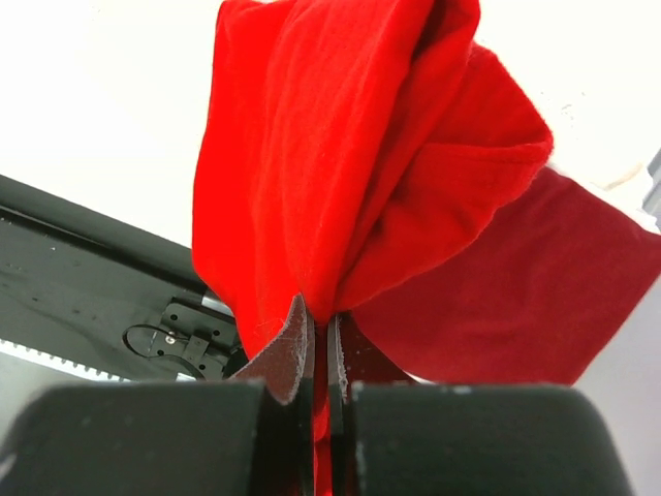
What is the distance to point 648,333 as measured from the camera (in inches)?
14.32

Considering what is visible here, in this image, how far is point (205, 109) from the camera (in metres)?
0.315

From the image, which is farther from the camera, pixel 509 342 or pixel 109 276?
pixel 109 276

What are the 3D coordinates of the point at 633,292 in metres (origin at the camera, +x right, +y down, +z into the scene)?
(0.227, 0.033, 0.298)

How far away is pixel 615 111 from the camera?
33.1 centimetres

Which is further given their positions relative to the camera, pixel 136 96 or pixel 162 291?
pixel 162 291

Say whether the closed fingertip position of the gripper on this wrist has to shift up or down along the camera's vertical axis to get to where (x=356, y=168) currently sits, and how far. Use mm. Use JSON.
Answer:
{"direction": "up", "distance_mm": 43}

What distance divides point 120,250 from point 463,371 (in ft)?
1.014

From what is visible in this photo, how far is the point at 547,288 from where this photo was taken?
304 mm

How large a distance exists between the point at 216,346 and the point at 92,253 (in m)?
0.136

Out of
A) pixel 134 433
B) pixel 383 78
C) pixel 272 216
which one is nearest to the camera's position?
pixel 134 433

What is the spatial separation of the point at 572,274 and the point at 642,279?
5.0 cm

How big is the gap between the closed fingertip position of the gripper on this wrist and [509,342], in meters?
0.232

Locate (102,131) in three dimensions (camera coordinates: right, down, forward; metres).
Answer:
(-0.179, -0.093, 0.318)

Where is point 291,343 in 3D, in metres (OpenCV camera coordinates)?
(-0.009, 0.023, 0.097)

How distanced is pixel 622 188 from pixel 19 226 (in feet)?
1.693

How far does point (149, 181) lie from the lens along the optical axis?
0.332m

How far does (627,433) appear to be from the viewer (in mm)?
354

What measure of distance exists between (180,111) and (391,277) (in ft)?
0.857

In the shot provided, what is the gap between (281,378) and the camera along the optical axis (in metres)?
0.076

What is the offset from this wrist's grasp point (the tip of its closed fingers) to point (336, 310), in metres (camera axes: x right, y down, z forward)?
(0.004, -0.002, -0.027)

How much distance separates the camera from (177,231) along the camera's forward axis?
34.7 cm

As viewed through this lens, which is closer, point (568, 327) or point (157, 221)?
point (568, 327)

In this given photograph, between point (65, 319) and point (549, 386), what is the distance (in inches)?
16.63

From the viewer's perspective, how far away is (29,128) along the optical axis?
0.314m

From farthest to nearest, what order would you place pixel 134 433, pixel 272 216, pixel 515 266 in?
pixel 515 266, pixel 272 216, pixel 134 433

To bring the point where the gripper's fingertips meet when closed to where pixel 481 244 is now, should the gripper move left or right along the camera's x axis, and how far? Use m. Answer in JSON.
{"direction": "right", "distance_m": 0.116}
